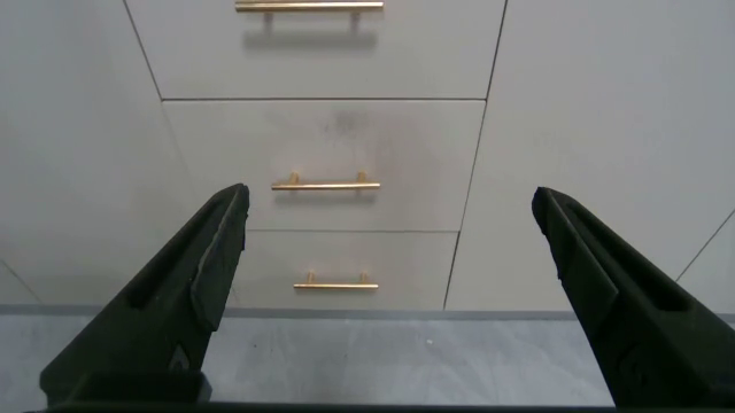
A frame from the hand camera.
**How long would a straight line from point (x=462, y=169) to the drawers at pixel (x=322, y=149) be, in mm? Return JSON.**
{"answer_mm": 205}

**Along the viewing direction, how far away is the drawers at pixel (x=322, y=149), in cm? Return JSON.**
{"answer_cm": 52.8}

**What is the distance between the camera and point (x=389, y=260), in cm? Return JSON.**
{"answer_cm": 68.8}

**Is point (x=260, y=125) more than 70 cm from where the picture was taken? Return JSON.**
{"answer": false}

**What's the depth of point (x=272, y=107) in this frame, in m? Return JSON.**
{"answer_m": 0.484}

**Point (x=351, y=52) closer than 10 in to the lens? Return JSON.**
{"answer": false}

